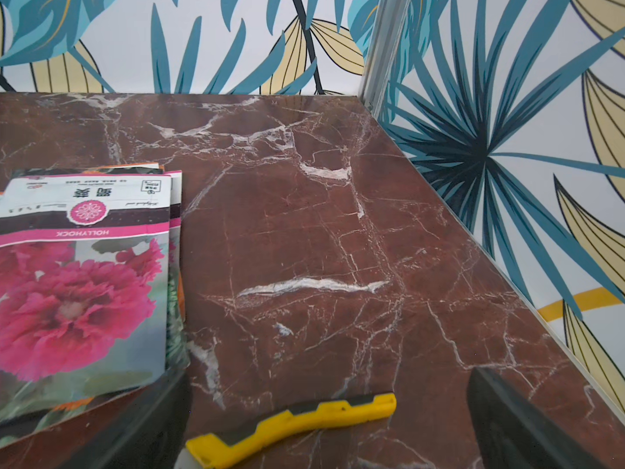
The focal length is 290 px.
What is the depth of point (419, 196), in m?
0.361
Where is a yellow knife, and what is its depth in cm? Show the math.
Pixel: (293, 423)
Edges: (194, 458), (393, 394)
Apparent span = √((393 − 194)² + (458 − 394)²) = 209 px
Actual span ≈ 11.8 cm
Depth = focal length × actual span ÷ apparent span = 290 × 11.8 ÷ 209 = 16.4 cm
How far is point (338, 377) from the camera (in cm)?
20.6
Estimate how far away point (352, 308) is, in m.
0.244
